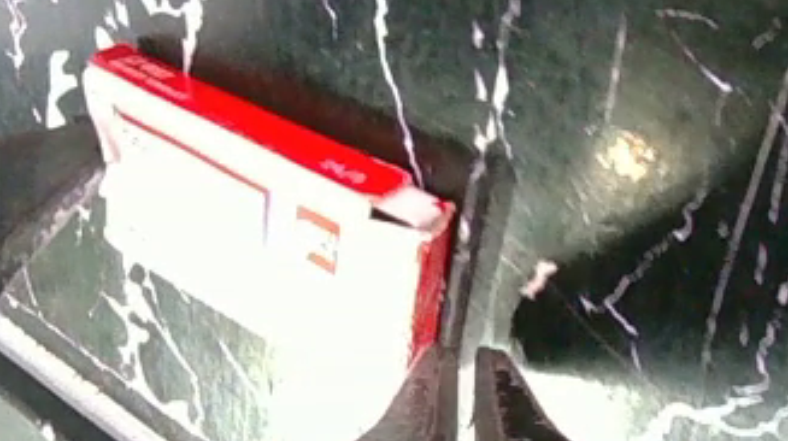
Measured along the approach axis, the fingertips are short of the thin dark strip located at <475, 242> by 15 mm.
The left-right offset of the white-and-red staple carton located at <266, 242> with respect to the end effector is 34 mm left.
Only counting the approach direction, the white-and-red staple carton located at <266, 242> is forward of the fingertip plane by 23 mm.
